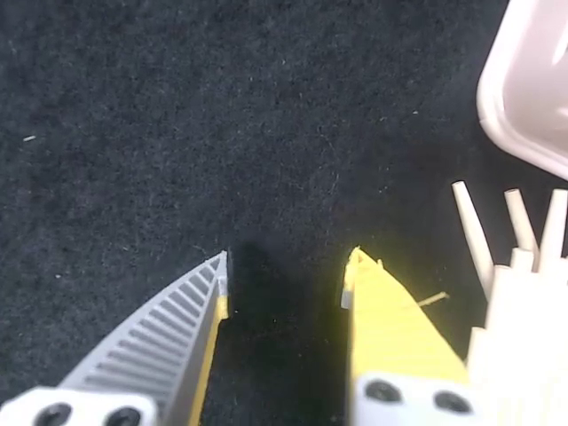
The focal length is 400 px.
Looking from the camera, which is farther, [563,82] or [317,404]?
[317,404]

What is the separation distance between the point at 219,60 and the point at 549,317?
12.7cm

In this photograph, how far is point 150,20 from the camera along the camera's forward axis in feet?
0.40

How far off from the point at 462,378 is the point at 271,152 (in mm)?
81

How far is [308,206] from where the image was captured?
0.433 feet

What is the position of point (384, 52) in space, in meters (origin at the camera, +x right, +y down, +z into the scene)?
(0.035, -0.050, 0.130)

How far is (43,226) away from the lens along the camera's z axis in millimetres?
124

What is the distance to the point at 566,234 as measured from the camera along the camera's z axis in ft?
0.46

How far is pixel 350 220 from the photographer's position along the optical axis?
0.13 metres

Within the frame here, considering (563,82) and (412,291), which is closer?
(563,82)

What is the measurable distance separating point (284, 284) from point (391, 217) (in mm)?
42

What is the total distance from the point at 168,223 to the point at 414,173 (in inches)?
3.25

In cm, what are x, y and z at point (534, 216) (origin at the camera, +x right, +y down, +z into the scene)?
(9.0, 0.3, 14.0)

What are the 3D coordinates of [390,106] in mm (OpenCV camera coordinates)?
(38, -33, 132)

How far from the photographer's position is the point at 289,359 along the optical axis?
0.14 meters

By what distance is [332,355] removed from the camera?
138 mm

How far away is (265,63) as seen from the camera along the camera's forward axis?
126mm

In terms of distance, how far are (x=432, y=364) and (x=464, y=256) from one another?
69 mm

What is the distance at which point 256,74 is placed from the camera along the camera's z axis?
4.98 inches

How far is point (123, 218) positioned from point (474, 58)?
125mm
